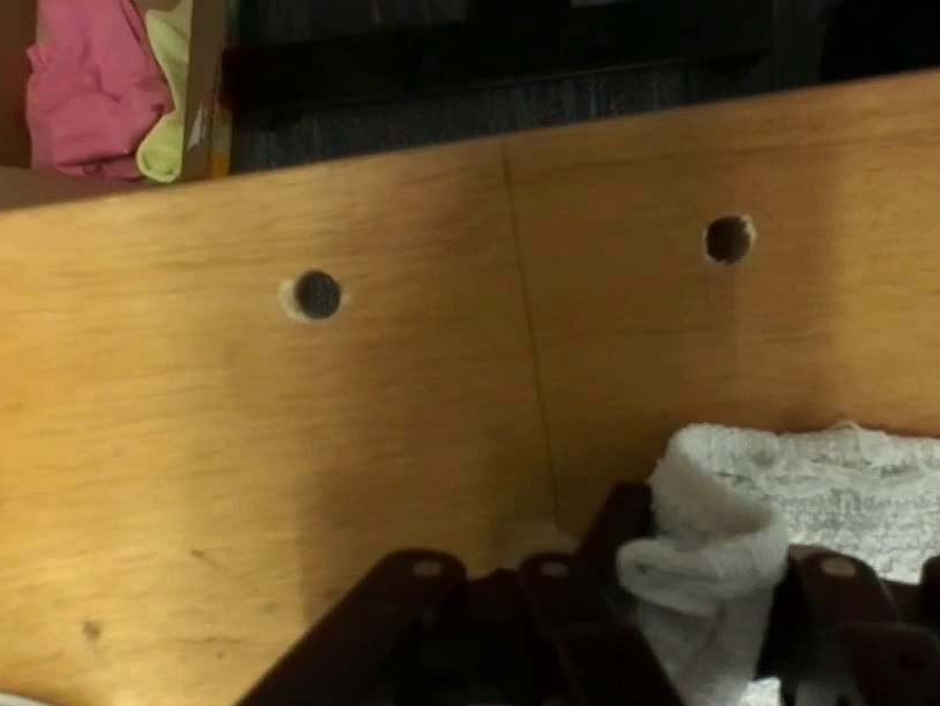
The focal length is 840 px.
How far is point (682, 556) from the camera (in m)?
0.13
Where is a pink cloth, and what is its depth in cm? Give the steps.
Pixel: (97, 81)
Edges: (28, 90), (168, 90)
Span in pixels = 168 - 28 = 140 px
Real span ≈ 14.8 cm
Distance = focal length · real span / span in pixels = 840 · 14.8 / 140 = 88.8 cm
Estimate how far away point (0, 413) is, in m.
0.16
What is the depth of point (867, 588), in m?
0.12
